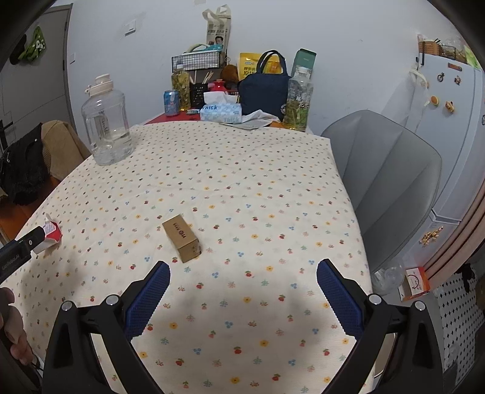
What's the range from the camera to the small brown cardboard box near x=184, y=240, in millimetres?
It's about 193 mm away.
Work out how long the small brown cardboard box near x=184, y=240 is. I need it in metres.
Roughly 0.054 m.
